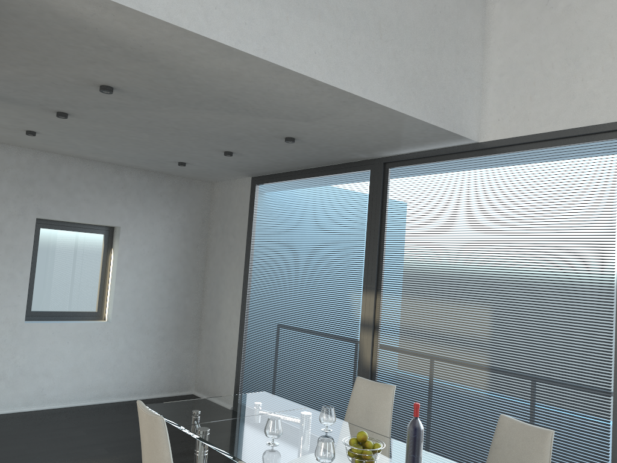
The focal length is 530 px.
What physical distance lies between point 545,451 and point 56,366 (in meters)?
4.98

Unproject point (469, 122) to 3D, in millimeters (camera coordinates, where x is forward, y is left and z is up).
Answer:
(3929, -1181, 800)

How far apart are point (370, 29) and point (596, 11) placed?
59.8 inches

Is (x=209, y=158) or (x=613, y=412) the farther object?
(x=209, y=158)

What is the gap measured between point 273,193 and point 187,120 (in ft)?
6.74

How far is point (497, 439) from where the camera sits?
9.15 ft

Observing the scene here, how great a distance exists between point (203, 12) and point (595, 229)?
104 inches

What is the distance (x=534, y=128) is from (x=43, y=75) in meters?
3.20

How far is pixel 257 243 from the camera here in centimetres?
605

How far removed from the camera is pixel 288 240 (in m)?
5.66

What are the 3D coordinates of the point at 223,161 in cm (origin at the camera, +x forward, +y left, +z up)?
(549, 87, 72)

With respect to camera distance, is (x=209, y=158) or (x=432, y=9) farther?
(x=209, y=158)

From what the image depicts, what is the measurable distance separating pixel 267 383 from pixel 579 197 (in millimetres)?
3610

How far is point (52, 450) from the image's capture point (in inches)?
176

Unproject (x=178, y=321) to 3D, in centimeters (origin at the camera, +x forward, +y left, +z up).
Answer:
(664, 162, -111)

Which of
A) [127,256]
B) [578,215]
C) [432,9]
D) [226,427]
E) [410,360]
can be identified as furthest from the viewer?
[127,256]

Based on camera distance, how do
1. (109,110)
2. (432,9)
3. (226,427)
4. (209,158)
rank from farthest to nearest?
(209,158), (109,110), (432,9), (226,427)

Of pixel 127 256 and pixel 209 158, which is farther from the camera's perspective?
pixel 127 256

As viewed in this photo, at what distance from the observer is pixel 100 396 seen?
19.7 ft

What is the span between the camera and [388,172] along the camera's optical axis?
15.4 ft

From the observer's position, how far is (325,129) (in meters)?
3.98

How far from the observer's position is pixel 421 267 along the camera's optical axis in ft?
14.2

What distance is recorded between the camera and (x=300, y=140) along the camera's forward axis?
14.3 feet
